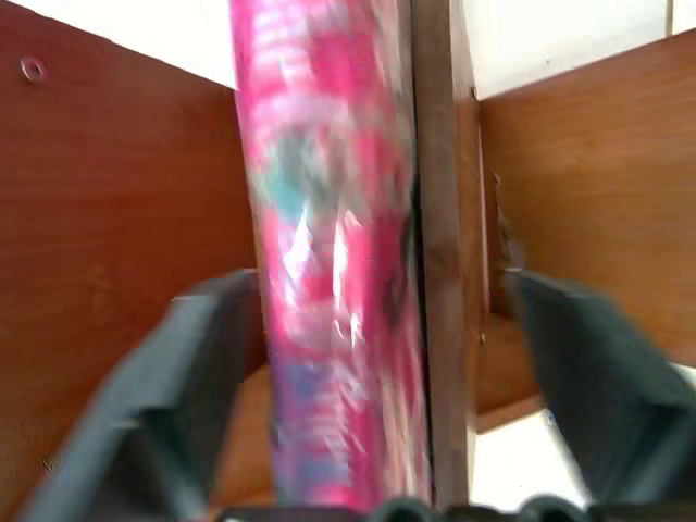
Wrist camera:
pixel (392, 146) distance to camera (mm): 97
estimated depth of the bright pink plastic-wrapped book seen at (332, 272) (mm): 89
pixel (555, 309) distance from viewpoint (mm): 89
pixel (600, 479) depth (from camera) (mm): 76
closer to camera (pixel (317, 406) vs pixel (440, 21)): pixel (317, 406)
